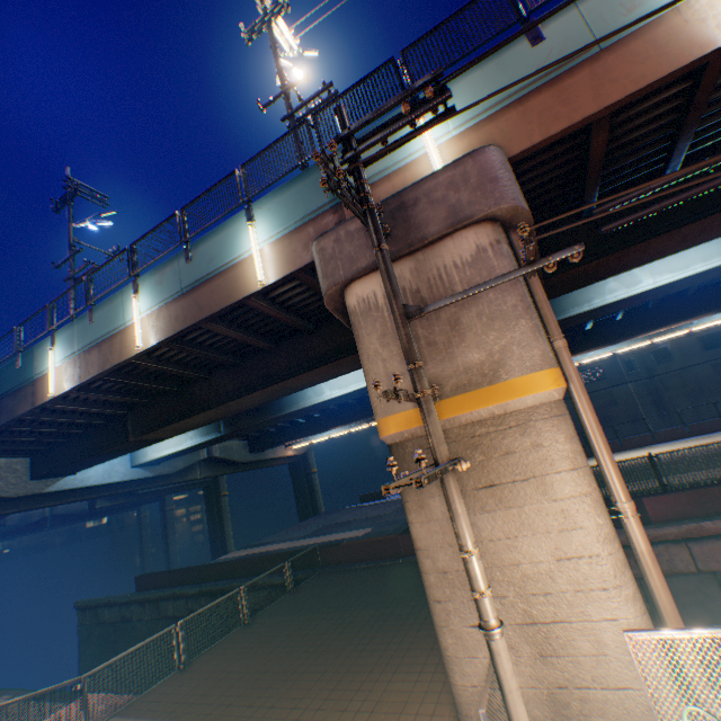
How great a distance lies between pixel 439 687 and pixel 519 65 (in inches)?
476

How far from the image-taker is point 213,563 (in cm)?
1984

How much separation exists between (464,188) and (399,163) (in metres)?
2.34

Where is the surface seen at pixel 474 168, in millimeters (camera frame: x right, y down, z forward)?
(2062, -3463, 6500)

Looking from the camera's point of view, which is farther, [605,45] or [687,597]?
[687,597]

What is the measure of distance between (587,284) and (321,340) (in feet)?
28.0

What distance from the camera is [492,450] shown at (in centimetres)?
584

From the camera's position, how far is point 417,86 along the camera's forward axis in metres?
5.21

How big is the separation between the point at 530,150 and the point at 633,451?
3024 centimetres

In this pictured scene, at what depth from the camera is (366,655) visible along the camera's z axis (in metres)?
8.41

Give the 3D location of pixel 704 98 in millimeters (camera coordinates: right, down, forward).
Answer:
(6437, -4899, 6742)

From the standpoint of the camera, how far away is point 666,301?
21875 millimetres

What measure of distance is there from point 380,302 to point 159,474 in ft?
84.7

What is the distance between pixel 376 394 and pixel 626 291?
39.5ft

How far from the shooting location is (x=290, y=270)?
916cm

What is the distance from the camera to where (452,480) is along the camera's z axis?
4.36 meters

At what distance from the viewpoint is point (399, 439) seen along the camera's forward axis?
6562 millimetres

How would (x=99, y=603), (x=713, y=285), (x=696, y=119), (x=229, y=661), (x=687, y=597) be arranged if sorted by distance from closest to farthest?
(x=696, y=119) < (x=229, y=661) < (x=687, y=597) < (x=713, y=285) < (x=99, y=603)

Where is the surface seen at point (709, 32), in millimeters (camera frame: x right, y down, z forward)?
(5724, -5391, 5918)

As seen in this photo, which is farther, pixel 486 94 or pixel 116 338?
pixel 116 338

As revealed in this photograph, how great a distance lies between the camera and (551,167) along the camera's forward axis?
26.1 feet

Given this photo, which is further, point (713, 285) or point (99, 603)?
point (99, 603)

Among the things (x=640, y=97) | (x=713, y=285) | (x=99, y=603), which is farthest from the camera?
(x=99, y=603)
